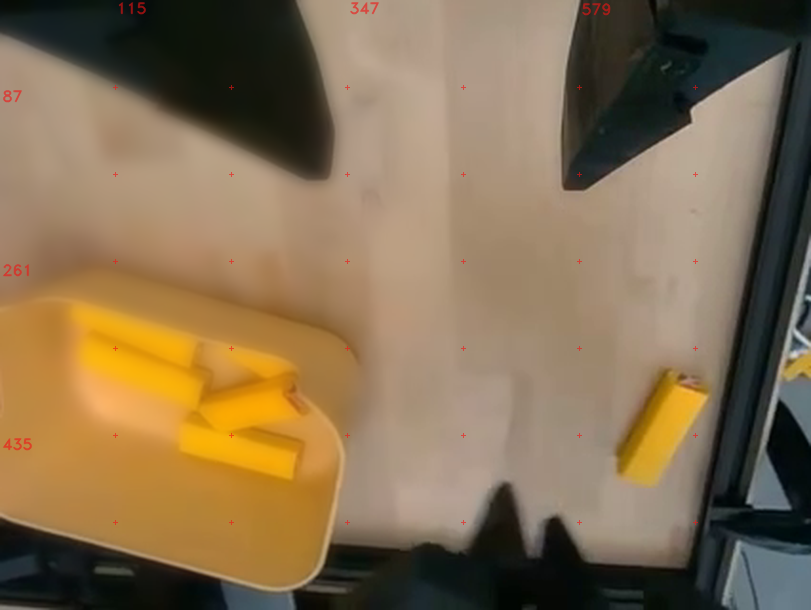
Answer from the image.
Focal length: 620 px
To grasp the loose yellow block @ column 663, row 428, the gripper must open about 3.0 centimetres.
